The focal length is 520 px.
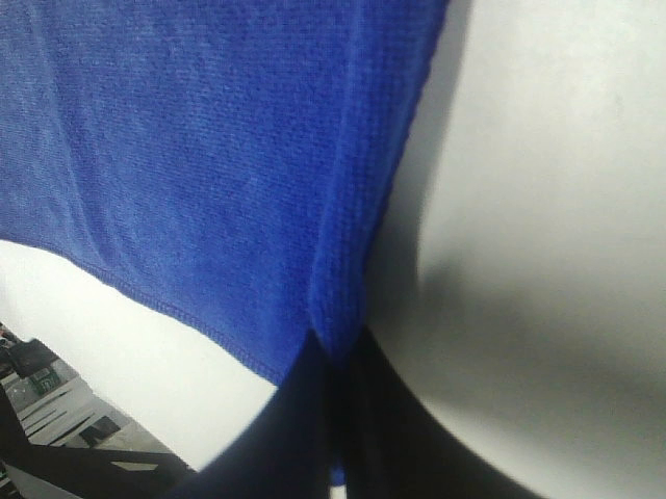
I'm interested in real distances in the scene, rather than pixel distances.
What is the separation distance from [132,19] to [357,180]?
2.68 inches

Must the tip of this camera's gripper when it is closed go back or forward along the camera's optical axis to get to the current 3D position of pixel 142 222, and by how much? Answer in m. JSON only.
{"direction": "forward", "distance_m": 0.040}

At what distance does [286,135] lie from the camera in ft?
0.34

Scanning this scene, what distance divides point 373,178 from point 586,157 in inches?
1.38

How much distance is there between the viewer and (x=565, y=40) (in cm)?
6.7

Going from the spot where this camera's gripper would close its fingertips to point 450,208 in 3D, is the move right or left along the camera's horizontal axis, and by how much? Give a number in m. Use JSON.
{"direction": "right", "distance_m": 0.020}

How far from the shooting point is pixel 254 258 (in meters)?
0.13

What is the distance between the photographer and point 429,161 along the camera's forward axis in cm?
8.8

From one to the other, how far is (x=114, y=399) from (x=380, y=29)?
0.826 ft

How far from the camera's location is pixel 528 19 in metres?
0.07

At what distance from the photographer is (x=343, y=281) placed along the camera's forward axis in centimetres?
10.6

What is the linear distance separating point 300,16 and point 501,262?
0.06 meters

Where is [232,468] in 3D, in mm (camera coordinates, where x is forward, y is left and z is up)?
(67, 13, -30)

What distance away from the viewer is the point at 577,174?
0.241 feet

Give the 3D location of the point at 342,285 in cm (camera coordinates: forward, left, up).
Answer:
(10.6, -0.2, -1.1)

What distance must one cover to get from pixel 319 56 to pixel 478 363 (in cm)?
6.5

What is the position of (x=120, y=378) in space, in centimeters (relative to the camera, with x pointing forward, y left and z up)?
(24.9, 10.1, -7.0)

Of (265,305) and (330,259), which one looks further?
(265,305)

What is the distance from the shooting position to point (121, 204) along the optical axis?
16.3 cm

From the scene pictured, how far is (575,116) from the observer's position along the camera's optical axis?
7.0 centimetres

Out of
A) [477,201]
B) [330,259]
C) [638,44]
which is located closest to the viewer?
[638,44]

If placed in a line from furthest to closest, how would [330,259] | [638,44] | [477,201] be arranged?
[330,259] > [477,201] > [638,44]

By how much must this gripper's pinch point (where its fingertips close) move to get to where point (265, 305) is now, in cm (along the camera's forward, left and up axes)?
(1.4, 1.8, 1.2)

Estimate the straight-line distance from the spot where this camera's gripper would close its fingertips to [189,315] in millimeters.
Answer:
64

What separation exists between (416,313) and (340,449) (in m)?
0.04

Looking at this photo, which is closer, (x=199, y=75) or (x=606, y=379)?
(x=606, y=379)
